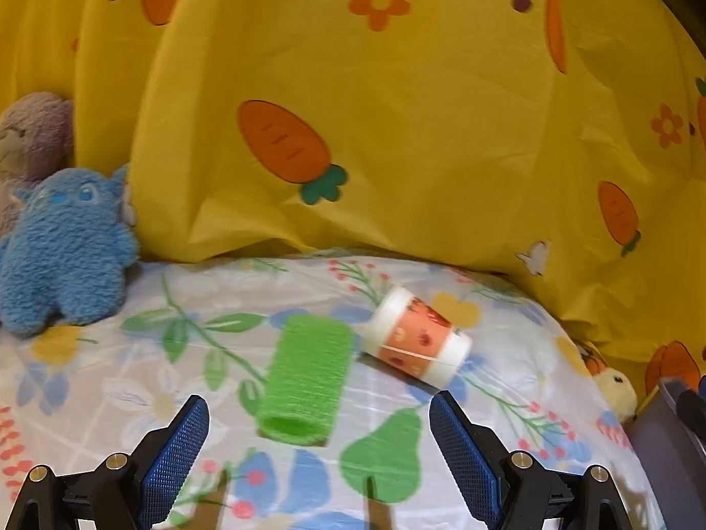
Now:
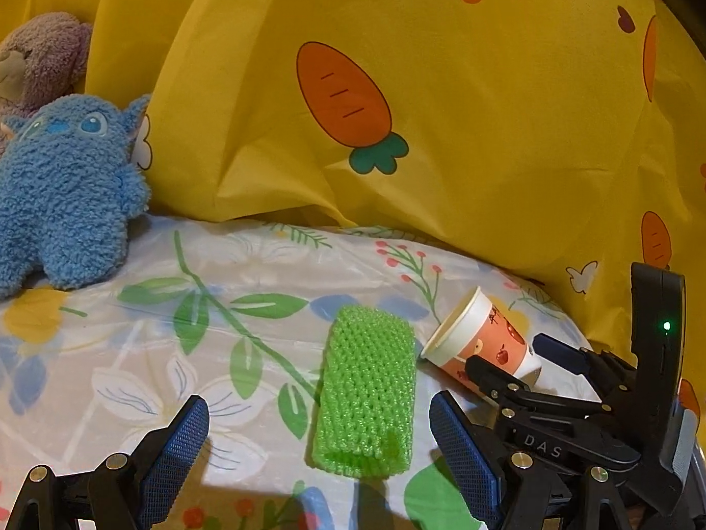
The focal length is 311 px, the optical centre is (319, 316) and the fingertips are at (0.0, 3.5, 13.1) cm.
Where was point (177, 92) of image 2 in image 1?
[145, 163]
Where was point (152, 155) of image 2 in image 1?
[136, 214]
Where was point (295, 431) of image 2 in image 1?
[250, 412]
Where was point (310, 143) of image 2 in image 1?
[263, 186]
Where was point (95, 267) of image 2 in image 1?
[101, 306]
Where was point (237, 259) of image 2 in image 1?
[210, 290]
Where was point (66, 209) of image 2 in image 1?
[75, 263]
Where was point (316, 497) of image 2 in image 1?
[264, 459]
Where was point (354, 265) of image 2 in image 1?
[306, 284]
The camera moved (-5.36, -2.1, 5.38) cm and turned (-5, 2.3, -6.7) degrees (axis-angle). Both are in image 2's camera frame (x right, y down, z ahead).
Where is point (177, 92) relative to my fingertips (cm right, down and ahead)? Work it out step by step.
In image 1: (145, 163)
Lens distortion: too large to triangulate
Depth ≈ 17.6 cm
Right of the camera ≈ -11.1 cm
Down from the camera ≈ -17.5 cm
From the fingertips = (right, down, depth) - fingertips = (-11.1, -17.5, 17.6) - (0.0, 3.5, 13.1) = (-11.1, -21.0, 4.5) cm
Between the fingers? no
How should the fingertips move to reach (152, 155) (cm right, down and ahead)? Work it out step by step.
In image 1: (136, 214)
Lens distortion: too large to triangulate
Depth ≈ 21.8 cm
Right of the camera ≈ -14.7 cm
Down from the camera ≈ -14.2 cm
From the fingertips = (right, down, depth) - fingertips = (-14.7, -14.2, 21.8) - (0.0, 3.5, 13.1) = (-14.7, -17.7, 8.7) cm
Between the fingers? no
